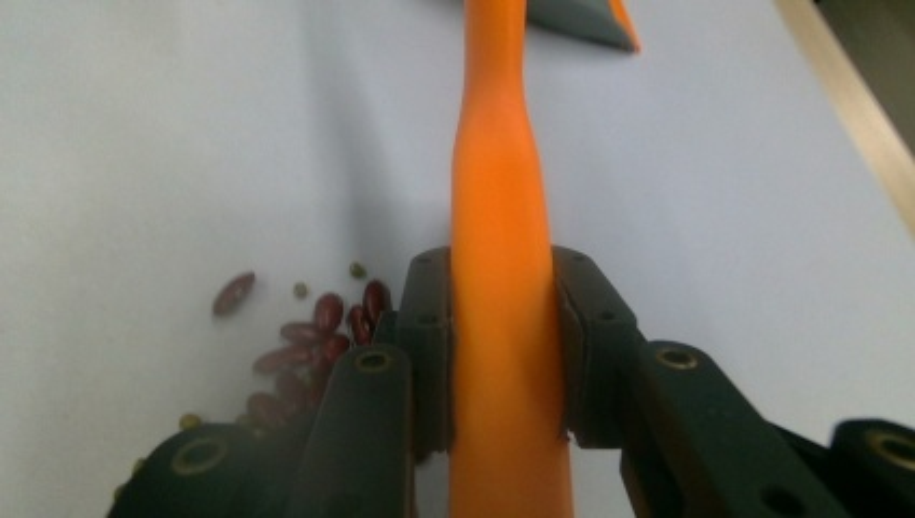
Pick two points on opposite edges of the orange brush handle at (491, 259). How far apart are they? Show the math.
Actual size: about 1.9 cm
Opposite edges: (452, 259), (551, 259)
Apparent size = 551 - 452 = 99 px
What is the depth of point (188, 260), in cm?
14.9
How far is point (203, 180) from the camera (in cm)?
16.3
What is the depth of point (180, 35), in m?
0.186
